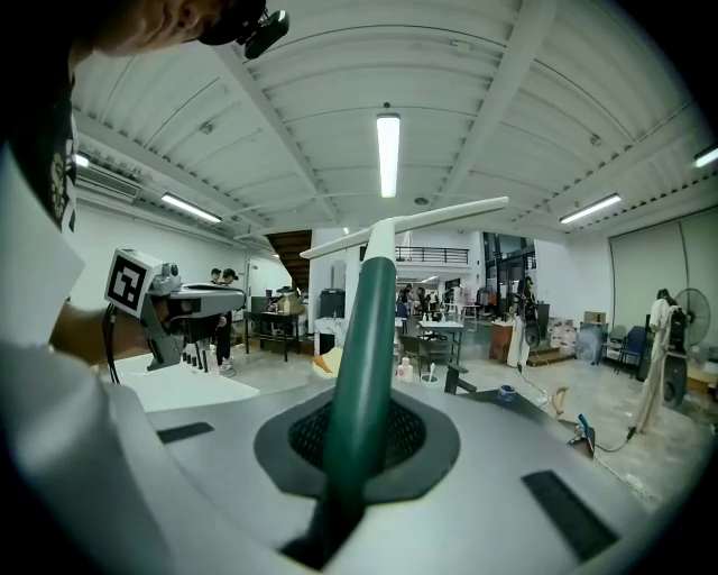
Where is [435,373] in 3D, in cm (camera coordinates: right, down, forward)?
(121.6, 135.2, 247.1)

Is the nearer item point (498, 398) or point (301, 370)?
point (498, 398)

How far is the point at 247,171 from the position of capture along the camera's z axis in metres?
1.800

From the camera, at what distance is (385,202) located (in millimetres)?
2836

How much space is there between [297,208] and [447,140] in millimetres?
2757

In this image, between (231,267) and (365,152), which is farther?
(231,267)

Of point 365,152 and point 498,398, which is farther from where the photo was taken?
point 365,152

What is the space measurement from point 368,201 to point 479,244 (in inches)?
184.15

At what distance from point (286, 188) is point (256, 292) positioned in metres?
3.936

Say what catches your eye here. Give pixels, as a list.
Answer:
- blade (406,226)
- green handle (367,338)

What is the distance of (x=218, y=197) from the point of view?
2108 mm

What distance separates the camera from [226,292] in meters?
0.208

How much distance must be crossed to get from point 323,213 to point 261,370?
311.1cm

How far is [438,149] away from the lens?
4.925 ft

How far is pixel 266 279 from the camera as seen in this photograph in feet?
18.107

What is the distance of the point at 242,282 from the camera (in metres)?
4.609

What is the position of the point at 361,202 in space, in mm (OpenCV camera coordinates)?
(11, -1596, 2874)

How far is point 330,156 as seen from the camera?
1.736m
